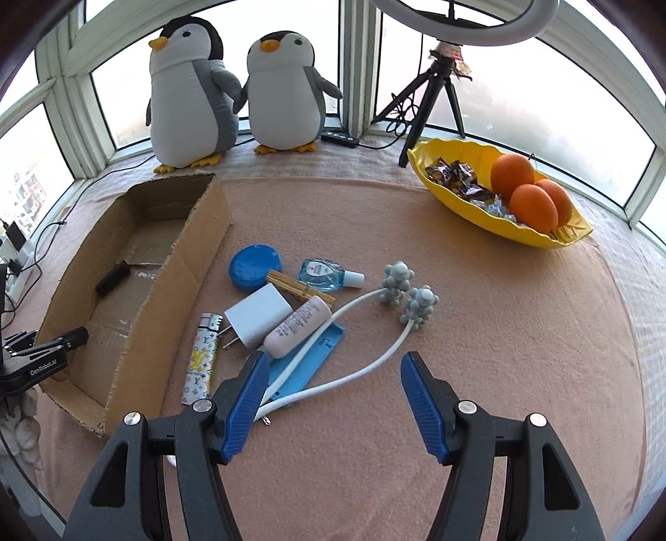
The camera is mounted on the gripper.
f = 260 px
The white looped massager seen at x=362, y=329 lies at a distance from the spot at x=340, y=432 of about 8.4 centimeters.
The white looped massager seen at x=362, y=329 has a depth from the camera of 20.7 centimeters.
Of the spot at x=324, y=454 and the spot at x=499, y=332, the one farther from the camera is the spot at x=499, y=332.
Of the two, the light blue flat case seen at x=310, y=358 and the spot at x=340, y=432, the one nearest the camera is the spot at x=340, y=432.
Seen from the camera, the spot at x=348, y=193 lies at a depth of 30.5 centimeters.
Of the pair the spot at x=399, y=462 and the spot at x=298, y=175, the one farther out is the spot at x=298, y=175.
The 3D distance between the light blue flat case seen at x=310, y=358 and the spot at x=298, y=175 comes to 25.6 centimeters.
